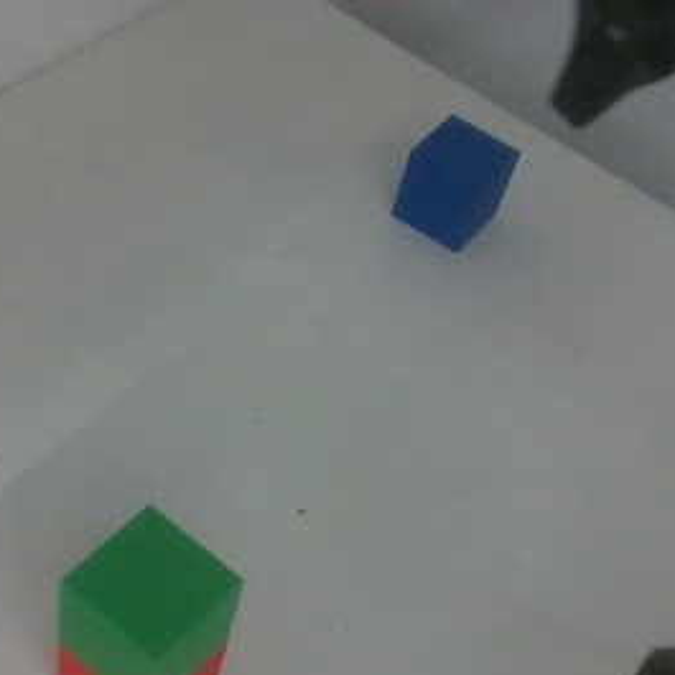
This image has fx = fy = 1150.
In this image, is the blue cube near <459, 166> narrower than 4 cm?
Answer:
No.
